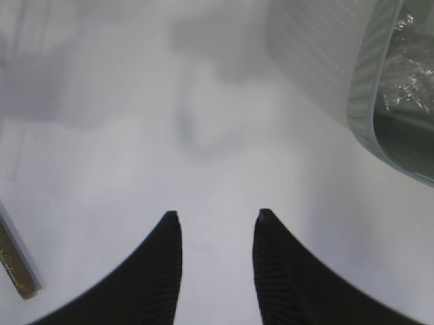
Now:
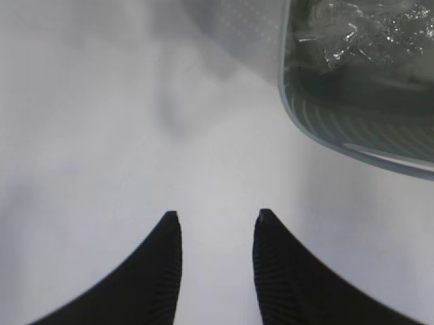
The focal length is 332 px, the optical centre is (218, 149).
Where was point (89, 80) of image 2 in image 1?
[174, 98]
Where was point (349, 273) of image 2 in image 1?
[383, 293]
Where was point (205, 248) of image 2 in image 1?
hidden
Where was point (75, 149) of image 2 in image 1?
[152, 157]
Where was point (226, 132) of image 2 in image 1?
[287, 155]
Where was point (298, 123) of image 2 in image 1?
[380, 151]
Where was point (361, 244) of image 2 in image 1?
[396, 267]
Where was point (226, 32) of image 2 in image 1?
[298, 72]
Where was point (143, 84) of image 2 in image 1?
[220, 107]
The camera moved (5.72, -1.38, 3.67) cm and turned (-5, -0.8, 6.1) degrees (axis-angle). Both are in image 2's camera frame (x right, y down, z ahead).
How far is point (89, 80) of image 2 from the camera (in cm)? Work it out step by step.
Same point in image 1: (174, 98)
Lens distortion: small
With the camera's turn undone = (174, 98) rotated by (5, 0.8, -6.1) degrees = (171, 73)
Parallax in x = 171 - 89 = 82 px
Pixels from centre = 171 - 218 = -47 px
Depth = (focal length * move right - pixels from centre * move ahead) / parallax = (332 * 5.72 - (-47) * 3.67) / 82 = (1899.04 - (-172.49)) / 82 = 2071.53 / 82 = 25.3 cm
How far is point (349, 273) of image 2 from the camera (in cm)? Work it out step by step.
Same point in image 1: (383, 293)
Lens distortion: small
With the camera's turn undone = (383, 293) rotated by (5, 0.8, -6.1) degrees = (396, 243)
Parallax in x = 396 - 349 = 47 px
Pixels from centre = 396 - 218 = 178 px
Depth = (focal length * move right - pixels from centre * move ahead) / parallax = (332 * 5.72 - 178 * 3.67) / 47 = (1899.04 - 653.26) / 47 = 1245.78 / 47 = 26.5 cm
